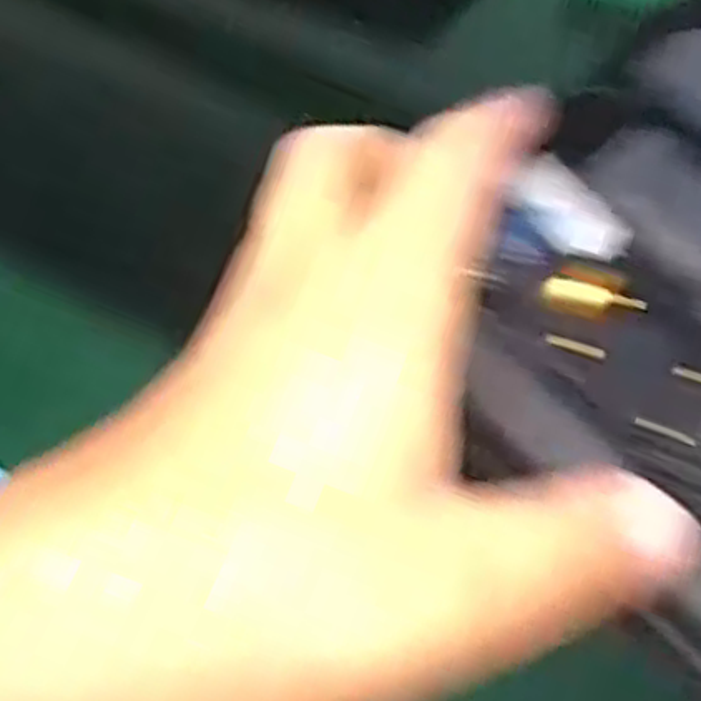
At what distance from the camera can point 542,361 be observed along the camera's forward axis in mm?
206

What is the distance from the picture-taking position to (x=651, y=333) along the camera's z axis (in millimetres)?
210

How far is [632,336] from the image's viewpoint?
21.0 centimetres

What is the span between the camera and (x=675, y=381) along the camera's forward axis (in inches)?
8.21

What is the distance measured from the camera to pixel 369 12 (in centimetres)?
76.1

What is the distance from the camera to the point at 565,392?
0.20 m

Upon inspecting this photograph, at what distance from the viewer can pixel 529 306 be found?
0.21 meters
